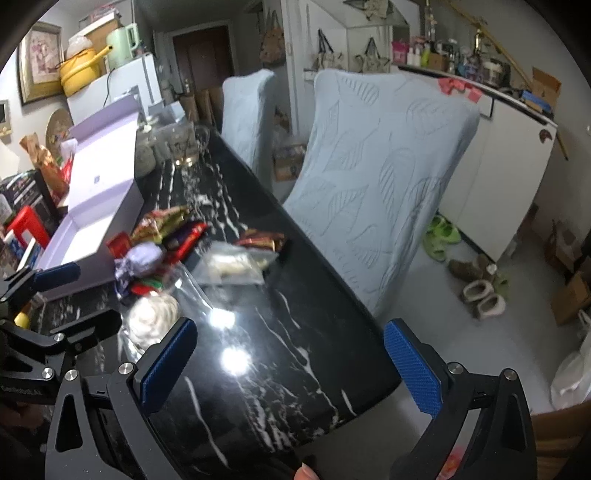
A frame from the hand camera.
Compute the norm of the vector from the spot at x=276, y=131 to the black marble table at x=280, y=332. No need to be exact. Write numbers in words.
eighty-nine inches

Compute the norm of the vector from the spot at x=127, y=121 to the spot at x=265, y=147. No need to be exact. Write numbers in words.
eighteen inches

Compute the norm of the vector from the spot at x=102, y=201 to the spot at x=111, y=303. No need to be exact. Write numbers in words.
eleven inches

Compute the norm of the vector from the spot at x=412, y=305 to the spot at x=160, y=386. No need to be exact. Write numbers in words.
forty-five inches

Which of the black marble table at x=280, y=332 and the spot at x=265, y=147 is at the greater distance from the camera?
the spot at x=265, y=147

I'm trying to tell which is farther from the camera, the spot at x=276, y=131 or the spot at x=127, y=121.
the spot at x=276, y=131

